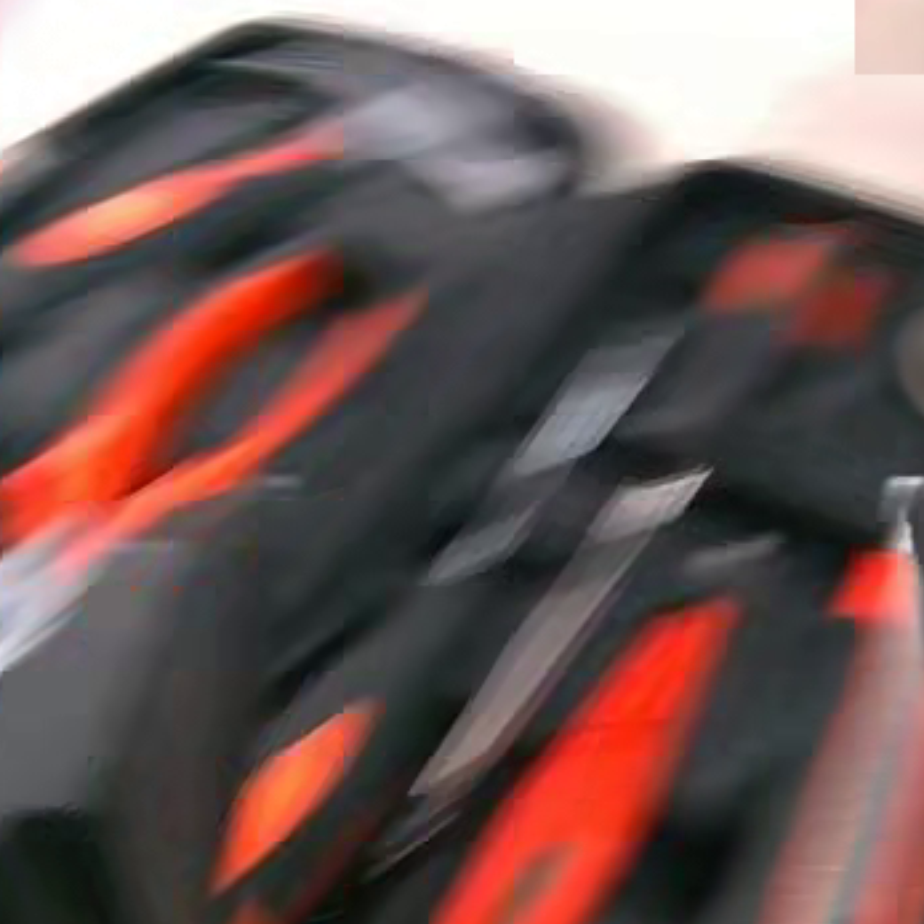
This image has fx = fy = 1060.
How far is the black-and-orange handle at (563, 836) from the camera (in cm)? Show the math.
Real span ≈ 2.2 cm
Edge pixels: (507, 800), (623, 875)
Span in the image = √((623 − 507)² + (875 − 800)²) = 138 px
Depth = focal length × real span ÷ span in the image = 1060 × 2.2 ÷ 138 = 16.9 cm
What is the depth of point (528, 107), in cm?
29.7
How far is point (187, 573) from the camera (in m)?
0.081
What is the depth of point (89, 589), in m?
0.079
